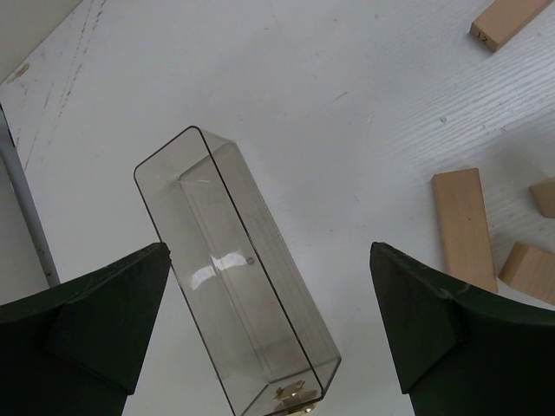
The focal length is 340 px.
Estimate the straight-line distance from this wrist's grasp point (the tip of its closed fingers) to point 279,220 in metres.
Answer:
0.158

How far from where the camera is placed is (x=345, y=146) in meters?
0.285

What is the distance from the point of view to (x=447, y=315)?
82 mm

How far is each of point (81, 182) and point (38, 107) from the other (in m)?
0.127

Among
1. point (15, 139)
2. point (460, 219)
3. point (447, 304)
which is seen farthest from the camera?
point (15, 139)

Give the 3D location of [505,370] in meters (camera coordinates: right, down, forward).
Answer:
(0.041, 0.029, 0.061)

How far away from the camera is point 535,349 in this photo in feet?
0.176

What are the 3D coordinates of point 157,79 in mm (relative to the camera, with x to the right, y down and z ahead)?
(-130, -142, 359)

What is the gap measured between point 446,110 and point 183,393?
362mm

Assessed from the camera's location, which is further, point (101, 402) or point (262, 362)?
point (262, 362)

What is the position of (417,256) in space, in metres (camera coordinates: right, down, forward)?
(0.107, 0.034, 0.264)

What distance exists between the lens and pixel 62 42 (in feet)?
1.357

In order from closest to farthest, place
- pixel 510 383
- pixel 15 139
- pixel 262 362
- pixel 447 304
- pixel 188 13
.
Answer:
1. pixel 510 383
2. pixel 447 304
3. pixel 262 362
4. pixel 188 13
5. pixel 15 139

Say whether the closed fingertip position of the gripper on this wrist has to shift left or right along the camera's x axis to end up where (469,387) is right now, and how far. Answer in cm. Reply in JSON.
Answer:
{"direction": "right", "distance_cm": 4.7}

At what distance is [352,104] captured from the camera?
0.282 m

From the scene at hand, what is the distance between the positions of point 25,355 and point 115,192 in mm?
346

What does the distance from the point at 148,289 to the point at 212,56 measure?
0.897ft

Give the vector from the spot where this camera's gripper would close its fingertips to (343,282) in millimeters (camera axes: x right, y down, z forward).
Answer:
(60, 43, 136)

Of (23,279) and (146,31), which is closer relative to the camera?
(146,31)

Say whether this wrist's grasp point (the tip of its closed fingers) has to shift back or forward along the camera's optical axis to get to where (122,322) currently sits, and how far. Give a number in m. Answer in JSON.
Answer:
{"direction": "back", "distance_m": 0.041}

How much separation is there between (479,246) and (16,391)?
0.256 meters

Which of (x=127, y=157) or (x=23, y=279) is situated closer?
(x=127, y=157)

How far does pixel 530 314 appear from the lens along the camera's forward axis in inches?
2.73

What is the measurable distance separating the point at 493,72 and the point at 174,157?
263 mm

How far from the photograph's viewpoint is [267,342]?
12.30 inches

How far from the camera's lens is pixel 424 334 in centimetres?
9.5

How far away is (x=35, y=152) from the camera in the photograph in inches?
17.14
